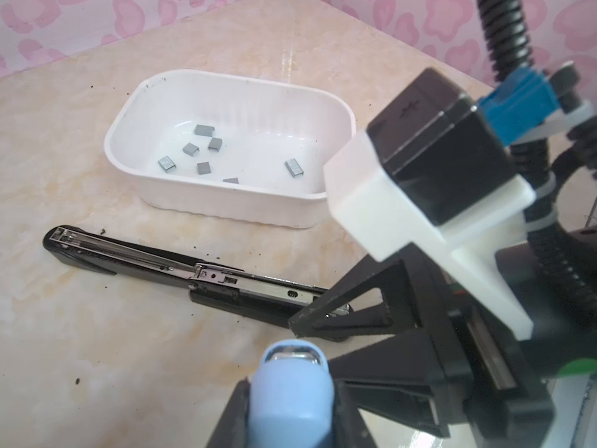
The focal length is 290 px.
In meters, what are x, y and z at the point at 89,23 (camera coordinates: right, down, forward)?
(-0.350, -0.313, 0.481)

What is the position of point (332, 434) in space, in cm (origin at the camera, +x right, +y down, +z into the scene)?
(0.9, 5.2, 7.4)

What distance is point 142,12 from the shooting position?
0.531 metres

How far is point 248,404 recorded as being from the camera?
0.262 feet

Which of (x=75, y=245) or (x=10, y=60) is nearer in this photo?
(x=75, y=245)

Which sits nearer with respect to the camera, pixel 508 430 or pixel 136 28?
pixel 508 430

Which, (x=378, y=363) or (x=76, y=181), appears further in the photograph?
(x=76, y=181)

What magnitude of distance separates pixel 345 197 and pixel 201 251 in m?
0.238

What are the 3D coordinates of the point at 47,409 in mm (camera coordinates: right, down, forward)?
(-189, 130, 206)

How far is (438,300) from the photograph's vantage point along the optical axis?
126mm

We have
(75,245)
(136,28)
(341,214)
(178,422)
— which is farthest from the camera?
(136,28)

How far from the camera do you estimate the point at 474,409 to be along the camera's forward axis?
0.366ft

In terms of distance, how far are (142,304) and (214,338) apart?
0.074 meters

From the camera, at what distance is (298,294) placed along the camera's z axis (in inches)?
9.75

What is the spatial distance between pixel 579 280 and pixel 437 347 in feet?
0.180

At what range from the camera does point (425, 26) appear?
607mm

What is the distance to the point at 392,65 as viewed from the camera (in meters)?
0.536

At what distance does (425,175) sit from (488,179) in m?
0.017

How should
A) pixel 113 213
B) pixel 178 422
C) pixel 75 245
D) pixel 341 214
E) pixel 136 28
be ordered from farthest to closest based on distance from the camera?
pixel 136 28
pixel 113 213
pixel 75 245
pixel 178 422
pixel 341 214

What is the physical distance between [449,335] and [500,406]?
25mm

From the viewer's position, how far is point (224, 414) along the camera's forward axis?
73 mm

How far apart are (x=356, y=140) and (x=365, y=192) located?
24 mm

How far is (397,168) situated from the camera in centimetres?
7.7
